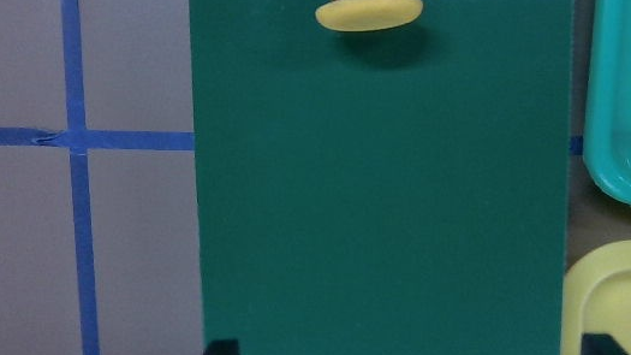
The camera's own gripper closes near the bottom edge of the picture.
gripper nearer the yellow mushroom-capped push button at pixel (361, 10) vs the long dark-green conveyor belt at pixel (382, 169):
the long dark-green conveyor belt
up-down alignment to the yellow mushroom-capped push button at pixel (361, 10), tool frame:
0.101 m up
